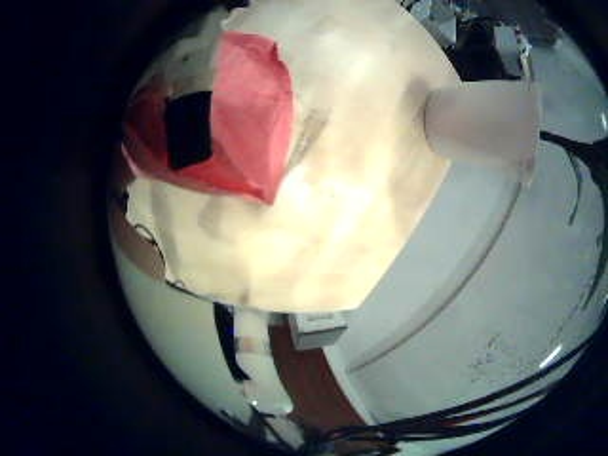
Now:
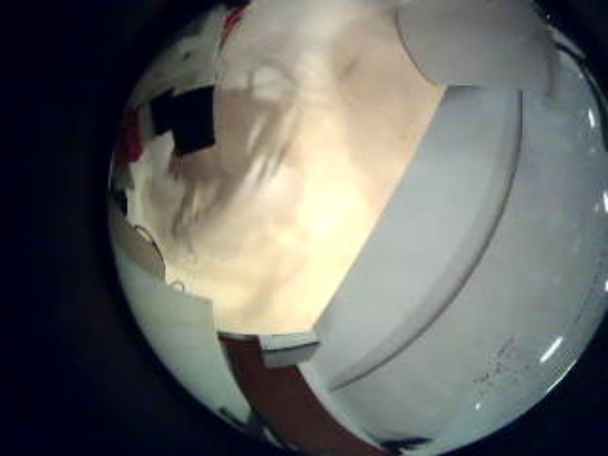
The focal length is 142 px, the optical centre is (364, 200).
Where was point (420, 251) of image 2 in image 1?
[436, 254]
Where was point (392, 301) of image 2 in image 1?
[411, 292]
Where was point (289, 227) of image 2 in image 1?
[366, 248]
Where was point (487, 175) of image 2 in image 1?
[494, 195]
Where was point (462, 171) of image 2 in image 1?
[474, 191]
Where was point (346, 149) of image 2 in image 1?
[394, 213]
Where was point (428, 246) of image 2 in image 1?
[442, 250]
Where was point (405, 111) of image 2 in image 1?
[425, 183]
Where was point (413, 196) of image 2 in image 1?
[433, 209]
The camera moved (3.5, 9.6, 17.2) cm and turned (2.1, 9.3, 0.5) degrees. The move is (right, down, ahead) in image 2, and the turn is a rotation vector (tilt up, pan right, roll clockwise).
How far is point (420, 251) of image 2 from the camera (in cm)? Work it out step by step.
In image 1: (436, 254)
Lens distortion: too large to triangulate
Depth by eye ≈ 57.1 cm
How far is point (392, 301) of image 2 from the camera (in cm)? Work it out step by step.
In image 1: (411, 292)
Lens distortion: too large to triangulate
Depth by eye ≈ 57.6 cm
